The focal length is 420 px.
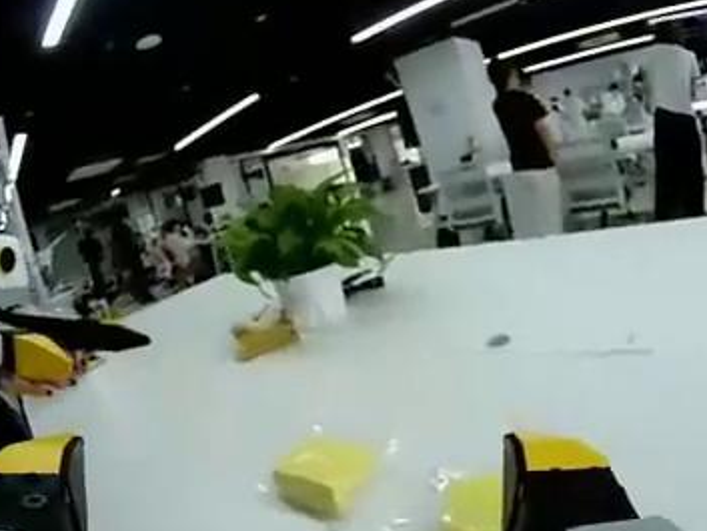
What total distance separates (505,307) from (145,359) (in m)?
0.901

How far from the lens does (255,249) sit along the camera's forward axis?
889mm

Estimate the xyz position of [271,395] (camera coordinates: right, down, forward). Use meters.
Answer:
(-0.131, 0.215, 0.663)

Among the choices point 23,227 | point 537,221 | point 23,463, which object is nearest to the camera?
point 23,463

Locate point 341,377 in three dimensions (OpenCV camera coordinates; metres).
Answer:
(-0.017, 0.181, 0.669)

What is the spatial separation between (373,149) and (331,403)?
527.6 centimetres

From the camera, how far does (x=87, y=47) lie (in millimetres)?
2665

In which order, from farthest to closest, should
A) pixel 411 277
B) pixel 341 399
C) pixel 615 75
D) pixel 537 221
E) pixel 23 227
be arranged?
pixel 615 75 > pixel 537 221 > pixel 23 227 > pixel 411 277 > pixel 341 399

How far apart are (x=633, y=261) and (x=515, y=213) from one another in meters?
2.446

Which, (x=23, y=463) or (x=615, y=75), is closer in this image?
(x=23, y=463)

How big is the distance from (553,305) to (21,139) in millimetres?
4790

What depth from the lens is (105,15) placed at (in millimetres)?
2378

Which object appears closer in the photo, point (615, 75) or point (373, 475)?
point (373, 475)

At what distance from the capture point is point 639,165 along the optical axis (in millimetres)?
2671

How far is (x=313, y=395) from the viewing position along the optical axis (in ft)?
2.068

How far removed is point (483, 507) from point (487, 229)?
3463 mm

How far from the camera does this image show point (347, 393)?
611 millimetres

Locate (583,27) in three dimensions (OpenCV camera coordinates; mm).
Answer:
(3470, -3342, 4743)

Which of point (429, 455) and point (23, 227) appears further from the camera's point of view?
point (23, 227)

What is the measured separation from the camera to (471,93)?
16.223 feet

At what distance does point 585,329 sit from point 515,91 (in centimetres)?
240.8

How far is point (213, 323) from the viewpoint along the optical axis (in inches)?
48.00

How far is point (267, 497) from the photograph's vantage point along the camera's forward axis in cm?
40.8
